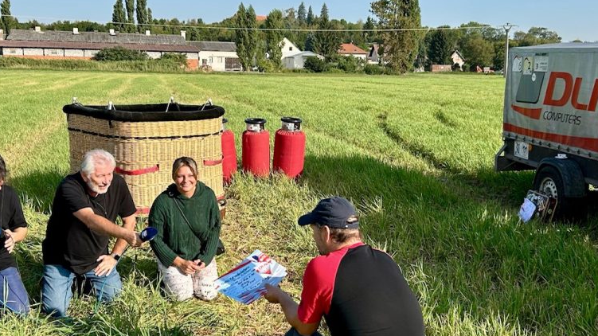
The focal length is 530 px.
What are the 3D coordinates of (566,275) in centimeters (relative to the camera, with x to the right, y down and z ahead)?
(223, 91, 454)

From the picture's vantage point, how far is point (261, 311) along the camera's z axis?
410cm

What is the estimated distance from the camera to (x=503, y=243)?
5178 millimetres

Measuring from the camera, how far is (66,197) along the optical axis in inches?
154

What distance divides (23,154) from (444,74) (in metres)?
66.6

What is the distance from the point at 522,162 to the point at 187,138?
4478 millimetres

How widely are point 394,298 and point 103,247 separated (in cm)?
271

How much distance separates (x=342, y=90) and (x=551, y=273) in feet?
85.7

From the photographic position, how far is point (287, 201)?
6.80 metres

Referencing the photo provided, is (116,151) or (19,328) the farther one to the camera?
(116,151)

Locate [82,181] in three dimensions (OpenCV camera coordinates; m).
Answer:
(-1.69, 0.11, 4.05)

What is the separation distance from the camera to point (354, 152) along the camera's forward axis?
10.1 m

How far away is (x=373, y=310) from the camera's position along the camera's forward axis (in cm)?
234

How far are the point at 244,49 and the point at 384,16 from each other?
1891 centimetres

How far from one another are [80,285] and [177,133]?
206 cm

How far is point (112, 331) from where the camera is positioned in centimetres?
336

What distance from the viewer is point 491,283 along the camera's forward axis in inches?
179

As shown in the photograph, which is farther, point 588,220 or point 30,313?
point 588,220

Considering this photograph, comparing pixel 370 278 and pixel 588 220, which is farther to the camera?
pixel 588 220

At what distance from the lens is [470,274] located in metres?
4.62

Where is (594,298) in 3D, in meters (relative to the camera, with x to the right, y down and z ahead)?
(2.14, 0.95, 3.94)

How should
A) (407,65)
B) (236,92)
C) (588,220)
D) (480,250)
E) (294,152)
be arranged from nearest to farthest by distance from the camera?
1. (480,250)
2. (588,220)
3. (294,152)
4. (236,92)
5. (407,65)

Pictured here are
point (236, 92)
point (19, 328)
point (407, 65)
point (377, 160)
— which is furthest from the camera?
point (407, 65)
